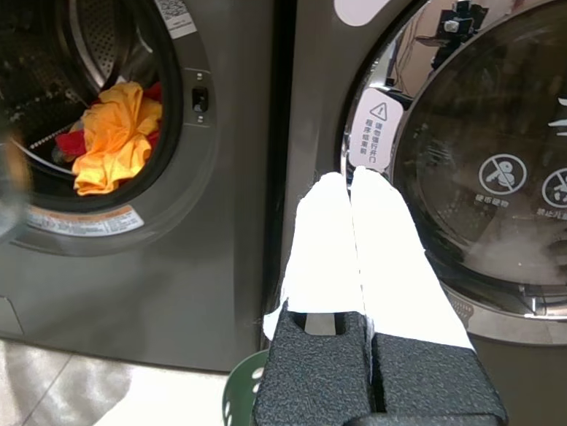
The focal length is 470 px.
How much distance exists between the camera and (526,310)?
71.4 cm

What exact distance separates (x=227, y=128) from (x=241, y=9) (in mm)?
162

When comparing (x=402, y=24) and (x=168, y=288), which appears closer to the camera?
(x=402, y=24)

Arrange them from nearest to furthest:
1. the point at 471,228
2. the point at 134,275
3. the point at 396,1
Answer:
the point at 396,1 < the point at 471,228 < the point at 134,275

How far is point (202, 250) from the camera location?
805 millimetres

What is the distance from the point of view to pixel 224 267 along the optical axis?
823 millimetres

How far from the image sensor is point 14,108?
90.2 centimetres

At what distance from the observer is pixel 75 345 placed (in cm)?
105.3

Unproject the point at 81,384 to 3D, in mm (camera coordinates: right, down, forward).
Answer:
(-430, 363, 1039)

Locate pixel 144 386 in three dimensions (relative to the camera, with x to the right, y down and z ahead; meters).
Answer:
(-0.298, 0.369, 1.039)

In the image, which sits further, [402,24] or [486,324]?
[486,324]

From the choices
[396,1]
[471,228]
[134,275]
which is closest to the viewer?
[396,1]

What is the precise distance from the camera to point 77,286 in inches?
35.83

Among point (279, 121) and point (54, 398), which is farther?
point (54, 398)

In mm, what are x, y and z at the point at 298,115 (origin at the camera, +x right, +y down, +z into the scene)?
(19, -129, 629)

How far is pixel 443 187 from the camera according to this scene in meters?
0.616

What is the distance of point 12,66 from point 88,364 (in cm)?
63.5

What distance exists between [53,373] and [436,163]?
0.926 meters

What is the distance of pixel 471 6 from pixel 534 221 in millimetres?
301

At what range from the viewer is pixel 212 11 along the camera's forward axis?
0.566 metres

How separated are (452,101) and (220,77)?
0.959 ft

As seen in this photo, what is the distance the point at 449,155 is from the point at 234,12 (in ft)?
1.022

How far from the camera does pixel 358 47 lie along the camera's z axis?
52.9cm
